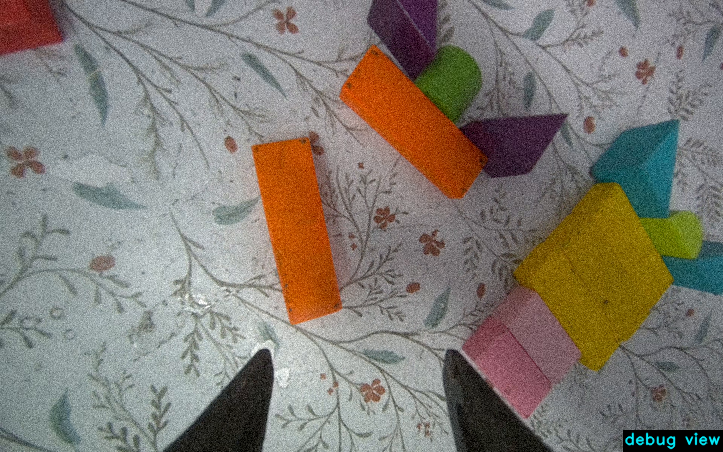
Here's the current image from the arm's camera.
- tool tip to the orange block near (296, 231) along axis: 2 inches
